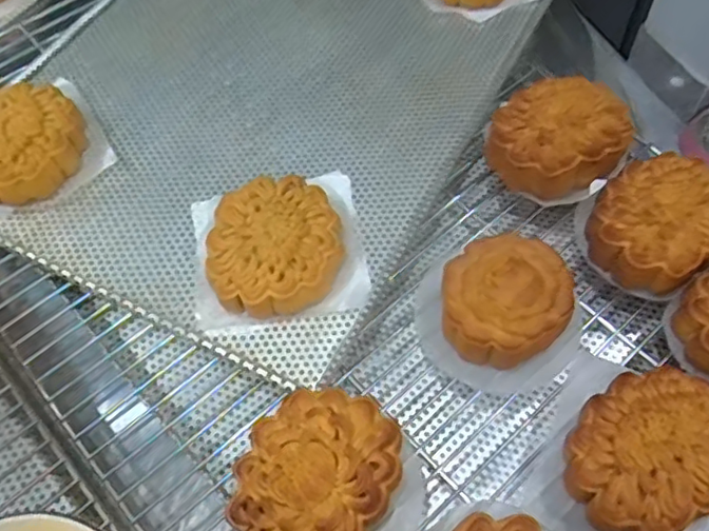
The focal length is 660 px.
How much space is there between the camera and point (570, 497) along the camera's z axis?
32.3 centimetres

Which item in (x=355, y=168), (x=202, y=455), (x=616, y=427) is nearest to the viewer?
(x=616, y=427)

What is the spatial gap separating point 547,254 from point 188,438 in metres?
0.231

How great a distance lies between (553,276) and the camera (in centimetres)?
35.1

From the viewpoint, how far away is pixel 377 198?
430 mm

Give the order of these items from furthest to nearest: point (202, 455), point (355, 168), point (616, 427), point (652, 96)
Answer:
point (652, 96) > point (355, 168) > point (202, 455) > point (616, 427)

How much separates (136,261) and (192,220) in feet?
0.141

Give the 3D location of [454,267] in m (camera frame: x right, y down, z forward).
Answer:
(0.056, 0.001, 0.366)

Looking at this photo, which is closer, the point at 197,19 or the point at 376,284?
the point at 376,284

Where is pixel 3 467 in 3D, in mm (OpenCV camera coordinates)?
(-199, 115, 387)

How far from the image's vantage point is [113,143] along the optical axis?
1.536 feet

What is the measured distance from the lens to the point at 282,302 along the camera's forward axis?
38.1 cm

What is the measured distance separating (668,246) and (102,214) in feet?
1.144

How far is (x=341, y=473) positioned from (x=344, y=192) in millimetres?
189

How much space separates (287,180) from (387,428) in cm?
17.1

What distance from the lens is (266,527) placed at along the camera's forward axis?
11.86 inches

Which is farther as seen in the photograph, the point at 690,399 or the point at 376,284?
the point at 376,284

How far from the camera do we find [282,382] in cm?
36.9

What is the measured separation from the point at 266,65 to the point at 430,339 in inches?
10.13

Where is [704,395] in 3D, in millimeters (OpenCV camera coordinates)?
(170, 64, 308)

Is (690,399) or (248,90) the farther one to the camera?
(248,90)

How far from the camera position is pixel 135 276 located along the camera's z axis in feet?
1.356

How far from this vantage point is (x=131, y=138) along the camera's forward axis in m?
0.472
